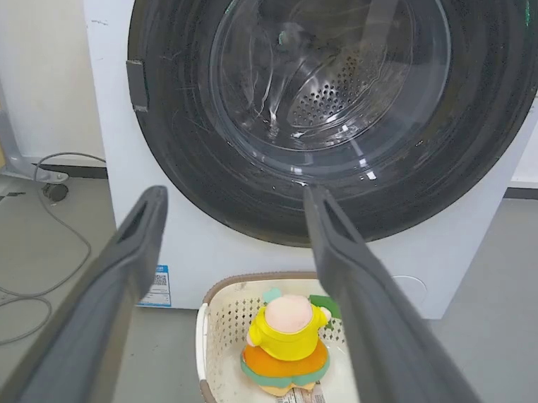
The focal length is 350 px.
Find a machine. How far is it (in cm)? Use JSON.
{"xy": [332, 59], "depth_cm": 47.8}
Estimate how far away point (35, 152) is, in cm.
108.6
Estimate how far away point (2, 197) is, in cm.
101.2
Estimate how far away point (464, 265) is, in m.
0.582
